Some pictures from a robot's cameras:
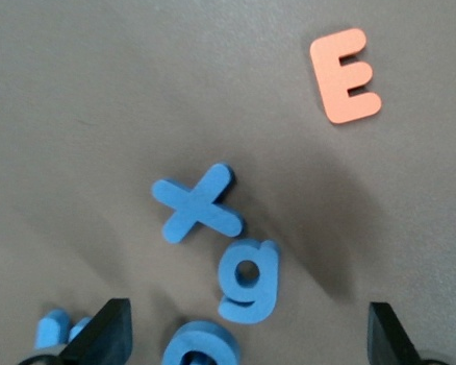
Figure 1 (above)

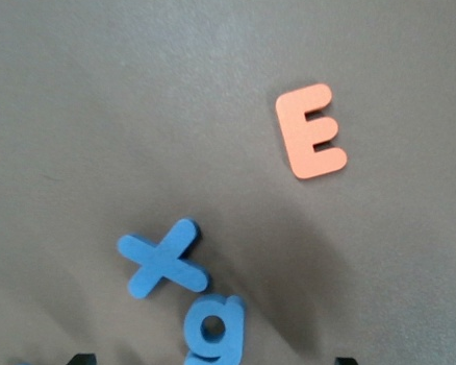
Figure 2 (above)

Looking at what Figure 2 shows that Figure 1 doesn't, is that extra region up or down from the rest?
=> Up.
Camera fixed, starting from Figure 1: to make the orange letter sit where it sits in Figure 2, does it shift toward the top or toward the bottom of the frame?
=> Toward the bottom.
